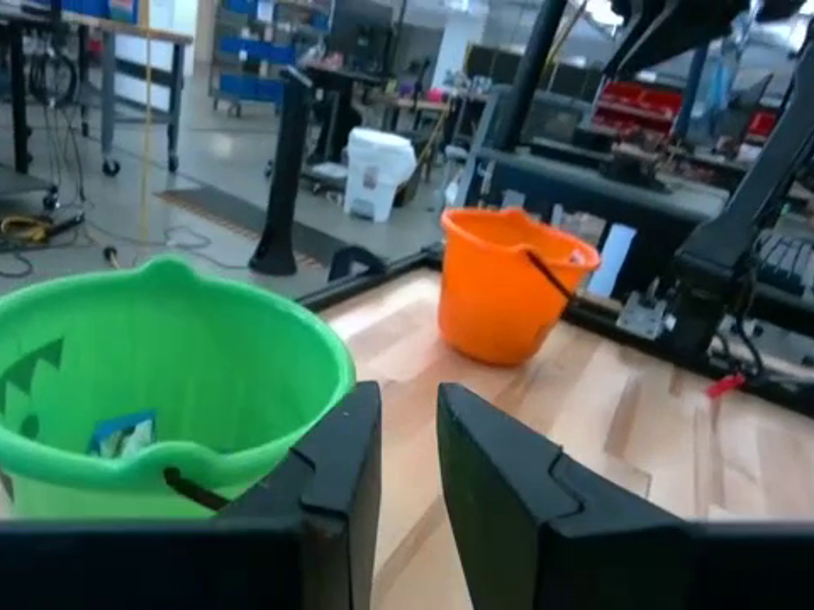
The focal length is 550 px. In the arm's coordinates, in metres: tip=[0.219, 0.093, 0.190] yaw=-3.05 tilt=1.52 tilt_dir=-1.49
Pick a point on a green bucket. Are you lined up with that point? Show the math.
Green bucket: at (173, 346)
Going straight down, the gripper lands: below the image
Error right in the image ≈ -0.095 m
Error up in the image ≈ 0.175 m
Image right, in the arm's axes = (cos(yaw), sin(yaw)) = (cos(-3.05), sin(-3.05)) = (-0.996, -0.091)
Image up, in the arm's axes = (-sin(yaw), cos(yaw)) = (0.091, -0.996)
Move = error right × image right + error up × image up = -0.095 × (-0.996, -0.091) + 0.175 × (0.091, -0.996) = (0.111, -0.166) m
New position = tip + move = (0.219, 0.093) + (0.111, -0.166) = (0.330, -0.073) m
Distance to move = √(0.111² + (-0.166)²) = 0.200 m
Lined up (within 0.02 m)? 0.200 ≥ 0.02, so no
